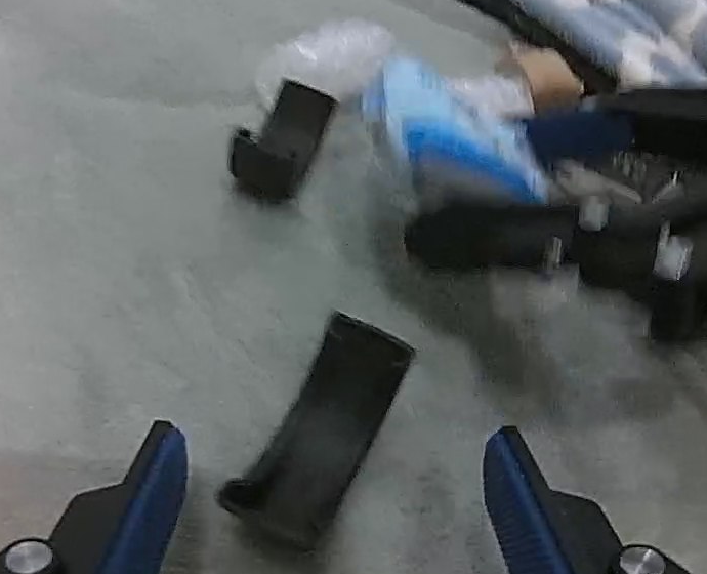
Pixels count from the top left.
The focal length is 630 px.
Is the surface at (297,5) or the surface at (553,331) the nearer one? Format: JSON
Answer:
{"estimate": "surface at (553,331)"}
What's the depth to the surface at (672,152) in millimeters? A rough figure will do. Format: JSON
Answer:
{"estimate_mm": 185}
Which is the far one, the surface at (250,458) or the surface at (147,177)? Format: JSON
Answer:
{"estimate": "surface at (147,177)"}
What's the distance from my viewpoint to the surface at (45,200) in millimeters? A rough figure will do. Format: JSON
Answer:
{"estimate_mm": 167}
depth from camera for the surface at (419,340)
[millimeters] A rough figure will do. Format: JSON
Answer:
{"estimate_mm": 179}
